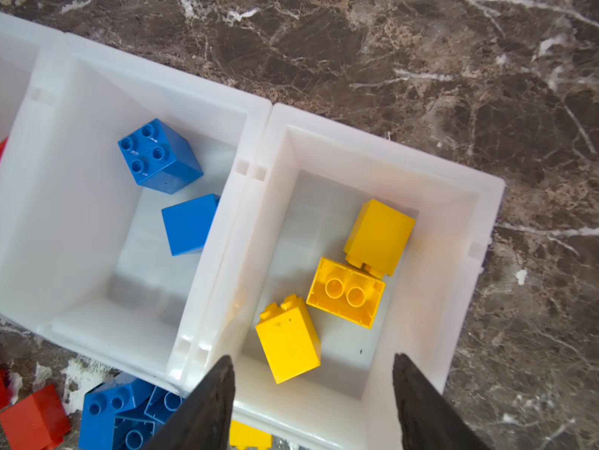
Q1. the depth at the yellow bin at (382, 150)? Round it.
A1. Somewhere near 12 cm.

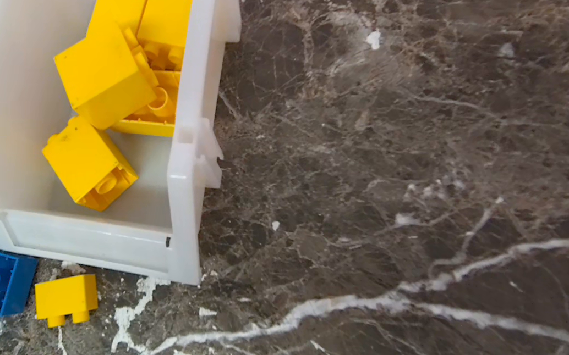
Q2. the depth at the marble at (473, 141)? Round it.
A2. Somewhere near 23 cm.

